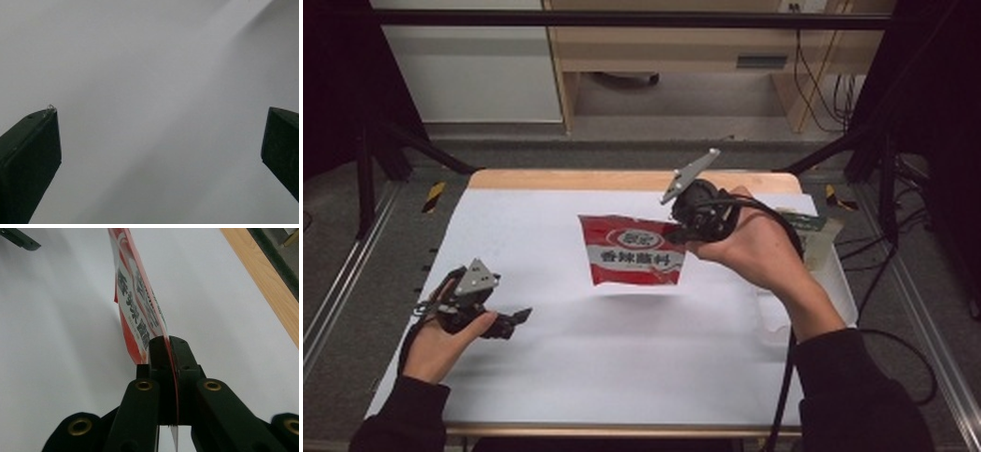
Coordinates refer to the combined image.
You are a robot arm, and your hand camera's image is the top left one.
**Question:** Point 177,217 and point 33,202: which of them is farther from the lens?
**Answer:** Point 177,217.

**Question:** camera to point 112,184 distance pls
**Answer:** Approx. 6.1 in.

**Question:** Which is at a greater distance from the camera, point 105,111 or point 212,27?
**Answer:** Point 212,27.

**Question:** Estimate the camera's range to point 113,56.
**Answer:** Approx. 8.2 in.

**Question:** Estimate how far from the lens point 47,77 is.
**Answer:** Approx. 7.9 in.

